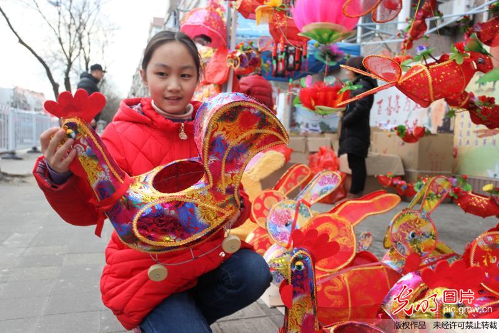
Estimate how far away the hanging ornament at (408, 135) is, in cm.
260.7
